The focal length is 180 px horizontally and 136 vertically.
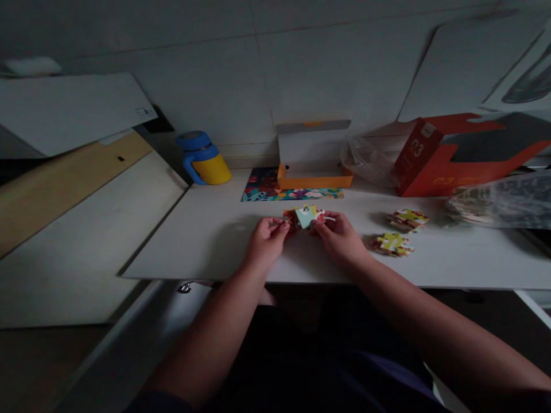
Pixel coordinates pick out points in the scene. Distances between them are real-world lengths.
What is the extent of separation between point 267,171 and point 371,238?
0.445 meters

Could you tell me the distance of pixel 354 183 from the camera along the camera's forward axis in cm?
52.2

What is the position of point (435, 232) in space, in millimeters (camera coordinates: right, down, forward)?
(380, 81, 396)

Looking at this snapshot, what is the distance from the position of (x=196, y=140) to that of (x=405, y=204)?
62.0cm

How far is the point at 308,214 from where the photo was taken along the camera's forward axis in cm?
37.3

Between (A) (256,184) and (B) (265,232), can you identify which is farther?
(A) (256,184)

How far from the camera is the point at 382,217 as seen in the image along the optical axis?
16.85 inches

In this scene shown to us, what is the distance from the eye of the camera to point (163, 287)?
48.3 cm

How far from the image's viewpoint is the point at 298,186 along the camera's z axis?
1.830ft

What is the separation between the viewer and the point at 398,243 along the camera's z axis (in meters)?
0.350

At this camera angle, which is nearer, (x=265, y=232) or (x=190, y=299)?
(x=265, y=232)

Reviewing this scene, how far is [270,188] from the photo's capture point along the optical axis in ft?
1.893

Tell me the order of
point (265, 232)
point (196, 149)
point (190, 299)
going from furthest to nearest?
point (190, 299), point (196, 149), point (265, 232)

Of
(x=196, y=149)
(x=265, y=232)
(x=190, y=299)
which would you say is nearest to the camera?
(x=265, y=232)

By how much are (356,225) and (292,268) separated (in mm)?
203

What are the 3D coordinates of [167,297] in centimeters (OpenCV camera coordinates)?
(-29.0, 32.6, 50.6)

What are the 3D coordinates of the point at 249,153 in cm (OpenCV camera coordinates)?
(-9.5, -25.9, 65.6)

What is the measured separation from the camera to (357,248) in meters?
0.303

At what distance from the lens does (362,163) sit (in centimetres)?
41.7

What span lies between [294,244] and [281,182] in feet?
0.883

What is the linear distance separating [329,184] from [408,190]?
0.697ft

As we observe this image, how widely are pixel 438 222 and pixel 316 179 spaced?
34.3 centimetres
